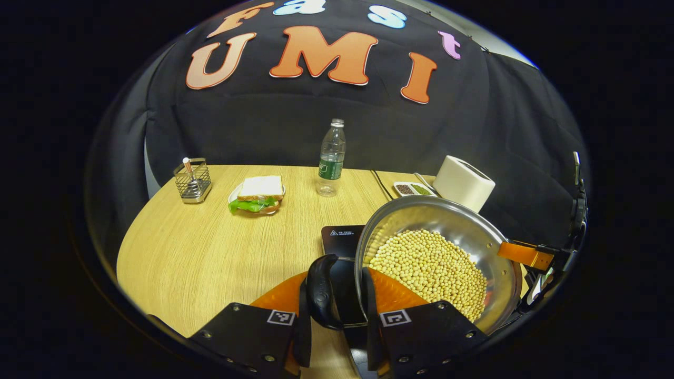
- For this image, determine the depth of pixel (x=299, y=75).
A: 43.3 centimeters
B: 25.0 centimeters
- A: 43.3 centimeters
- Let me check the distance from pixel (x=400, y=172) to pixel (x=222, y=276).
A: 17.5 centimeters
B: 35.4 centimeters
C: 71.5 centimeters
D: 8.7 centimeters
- C: 71.5 centimeters
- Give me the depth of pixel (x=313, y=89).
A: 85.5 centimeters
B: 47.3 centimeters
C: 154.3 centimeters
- B: 47.3 centimeters
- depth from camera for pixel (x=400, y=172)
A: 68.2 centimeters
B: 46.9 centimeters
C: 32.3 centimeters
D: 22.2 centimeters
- A: 68.2 centimeters
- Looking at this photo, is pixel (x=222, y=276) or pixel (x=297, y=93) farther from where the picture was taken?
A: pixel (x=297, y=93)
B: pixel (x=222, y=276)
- A: pixel (x=297, y=93)
